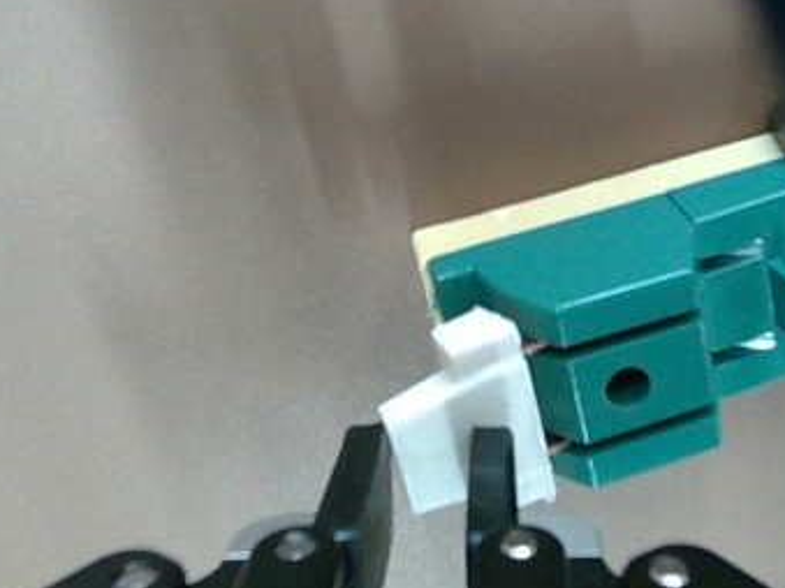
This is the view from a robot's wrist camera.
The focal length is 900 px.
For the tool to point directly at the bar seen at x=473, y=415, does it move up or down in the camera picture?
Options: down | up
up
